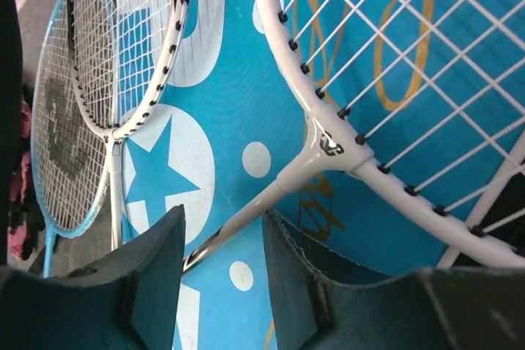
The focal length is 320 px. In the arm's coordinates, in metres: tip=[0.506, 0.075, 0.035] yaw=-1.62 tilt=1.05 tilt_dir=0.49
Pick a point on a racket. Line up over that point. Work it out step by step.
Racket: pixel (350, 146)
Where the gripper would land: (237, 209)
Error right in the image ≈ 0.066 m
Error up in the image ≈ 0.028 m
Image right, in the arm's axes = (cos(yaw), sin(yaw)) = (cos(-1.62), sin(-1.62)) = (-0.049, -0.999)
Image up, in the arm's axes = (-sin(yaw), cos(yaw)) = (0.999, -0.049)
Move = error right × image right + error up × image up = 0.066 × (-0.049, -0.999) + 0.028 × (0.999, -0.049) = (0.025, -0.067) m
New position = tip + move = (0.506, 0.075) + (0.025, -0.067) = (0.531, 0.008) m
Length of the move = √(0.025² + (-0.067)²) = 0.072 m
Lined up before moving (within 0.02 m)? 0.072 ≥ 0.02, so no
